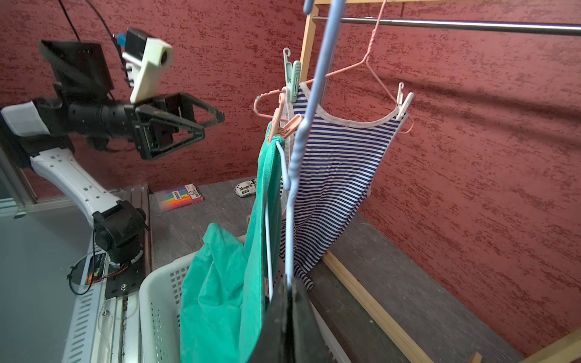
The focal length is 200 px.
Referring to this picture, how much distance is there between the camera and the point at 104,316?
1.355ft

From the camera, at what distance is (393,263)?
650mm

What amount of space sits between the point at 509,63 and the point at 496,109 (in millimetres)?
87

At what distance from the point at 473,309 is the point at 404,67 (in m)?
0.671

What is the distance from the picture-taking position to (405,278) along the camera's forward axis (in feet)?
1.995

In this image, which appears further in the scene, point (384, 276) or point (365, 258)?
point (365, 258)

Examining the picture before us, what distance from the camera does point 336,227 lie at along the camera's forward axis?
0.525 metres

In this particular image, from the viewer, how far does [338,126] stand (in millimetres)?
409

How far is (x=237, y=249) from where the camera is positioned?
38.7 cm

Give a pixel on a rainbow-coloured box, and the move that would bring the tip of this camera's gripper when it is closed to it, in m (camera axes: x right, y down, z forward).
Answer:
[179,196], offset (-0.381, 0.012, 0.625)

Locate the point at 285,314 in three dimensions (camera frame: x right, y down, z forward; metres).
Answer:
(-0.001, 0.046, 0.073)

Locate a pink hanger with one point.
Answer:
[372, 40]

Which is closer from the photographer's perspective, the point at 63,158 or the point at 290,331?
the point at 290,331

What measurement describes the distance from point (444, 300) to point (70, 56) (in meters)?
0.913

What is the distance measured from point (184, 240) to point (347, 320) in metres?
0.477

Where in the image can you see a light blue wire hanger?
(316,78)

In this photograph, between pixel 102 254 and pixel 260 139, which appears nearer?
pixel 102 254

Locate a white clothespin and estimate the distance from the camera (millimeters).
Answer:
(402, 111), 453 millimeters

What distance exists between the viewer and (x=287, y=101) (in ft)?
1.112

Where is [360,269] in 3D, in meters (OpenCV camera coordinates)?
(0.220, 0.256, 0.608)

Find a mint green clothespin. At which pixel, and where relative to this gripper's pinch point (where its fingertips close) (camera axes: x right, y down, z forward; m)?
(291,78), offset (0.007, -0.198, 0.230)

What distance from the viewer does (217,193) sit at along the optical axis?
2.575ft
